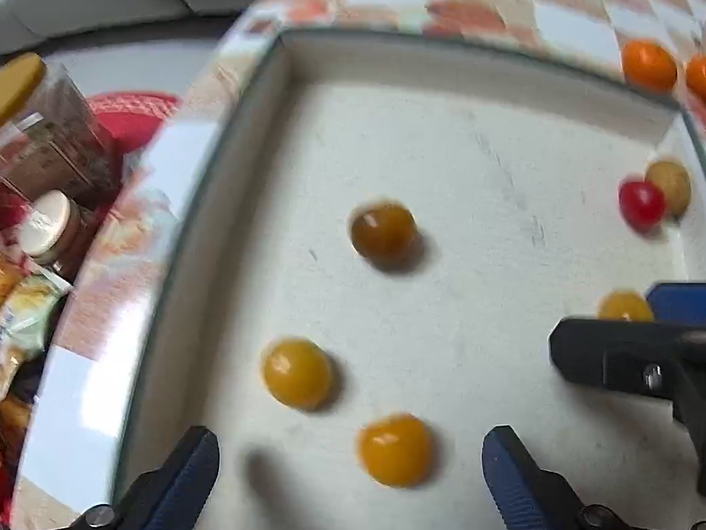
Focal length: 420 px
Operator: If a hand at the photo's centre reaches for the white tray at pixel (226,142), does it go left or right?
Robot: Left
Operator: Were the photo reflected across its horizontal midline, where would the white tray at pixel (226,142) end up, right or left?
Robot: Left
